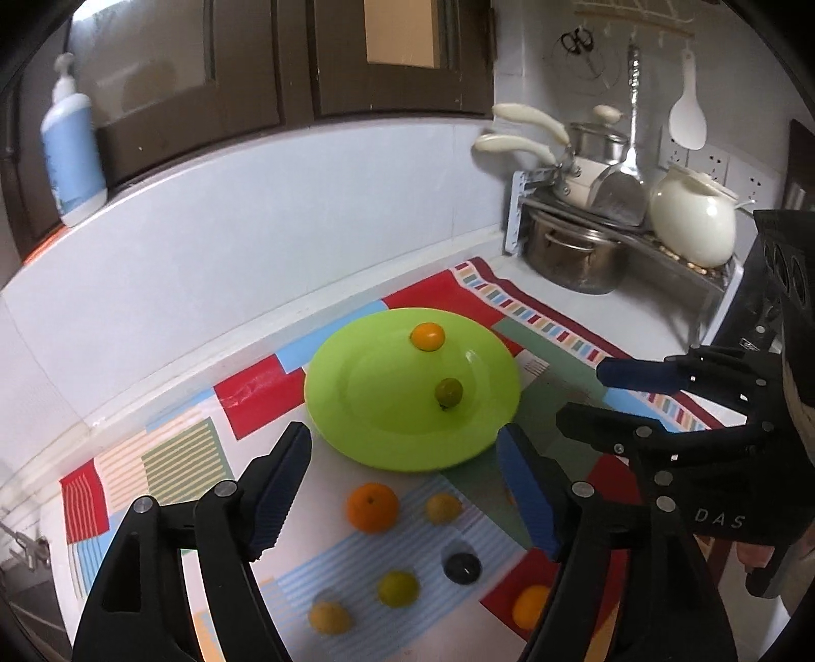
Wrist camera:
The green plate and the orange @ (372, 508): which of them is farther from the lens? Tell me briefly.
It's the green plate.
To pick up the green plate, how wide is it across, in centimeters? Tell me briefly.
I'd say 21.3 cm.
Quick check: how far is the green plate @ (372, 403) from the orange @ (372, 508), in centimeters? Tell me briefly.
approx 12.0 cm
